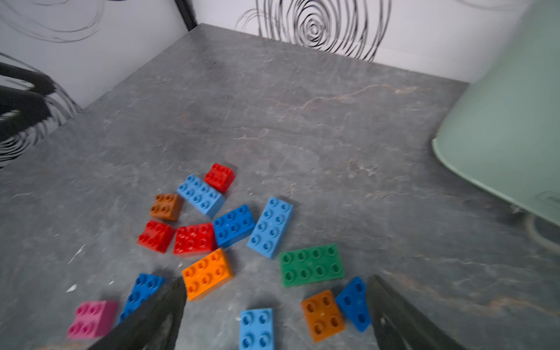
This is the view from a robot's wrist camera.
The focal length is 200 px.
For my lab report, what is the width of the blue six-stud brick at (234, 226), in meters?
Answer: 0.048 m
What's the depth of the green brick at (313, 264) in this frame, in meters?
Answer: 0.207 m
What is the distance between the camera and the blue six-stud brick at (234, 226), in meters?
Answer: 0.242 m
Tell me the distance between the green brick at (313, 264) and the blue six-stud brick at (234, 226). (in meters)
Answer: 0.102 m
